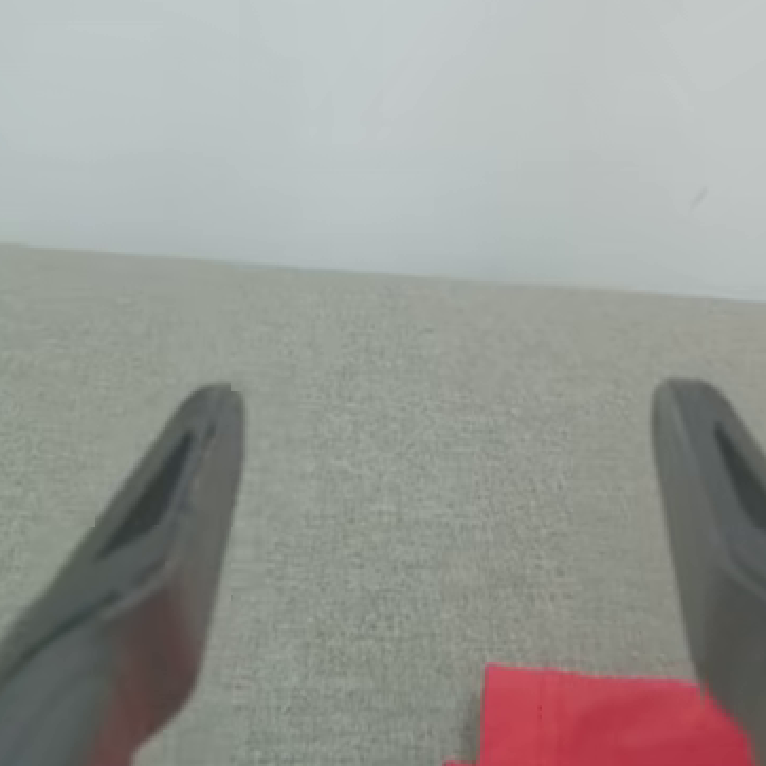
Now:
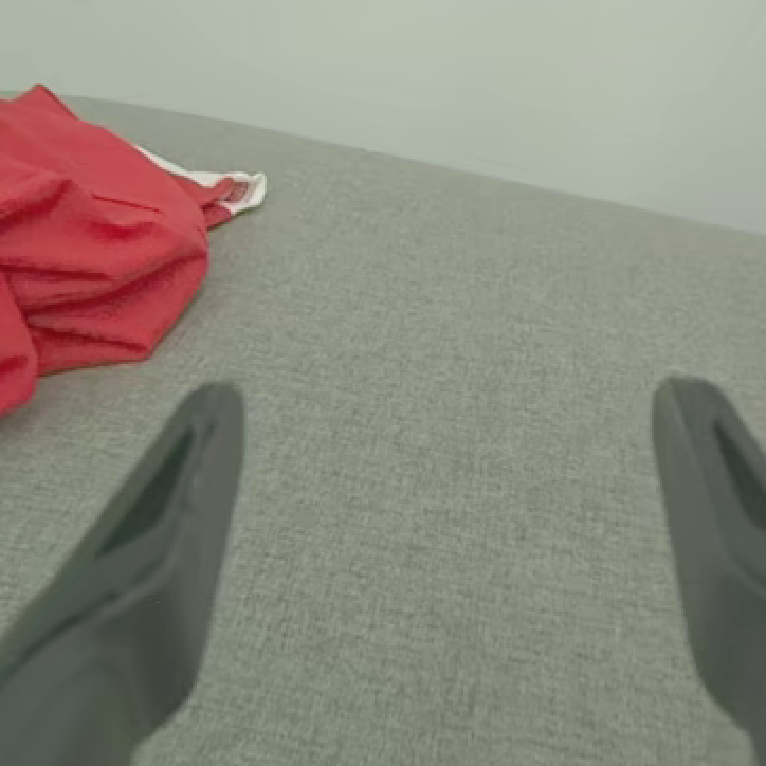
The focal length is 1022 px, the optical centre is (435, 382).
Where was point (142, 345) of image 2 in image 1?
out of view
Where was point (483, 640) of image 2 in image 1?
out of view
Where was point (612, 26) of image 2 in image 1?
[324, 70]
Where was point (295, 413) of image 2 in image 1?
out of view
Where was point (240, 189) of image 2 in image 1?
out of view
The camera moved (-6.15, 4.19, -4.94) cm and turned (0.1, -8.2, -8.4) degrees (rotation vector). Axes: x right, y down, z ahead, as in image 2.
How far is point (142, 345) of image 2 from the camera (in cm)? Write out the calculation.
In image 1: out of view, so can't triangulate
Estimated depth ~ 30.3 cm
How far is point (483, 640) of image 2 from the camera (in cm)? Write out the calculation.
In image 1: out of view, so can't triangulate
Estimated depth ~ 24.0 cm
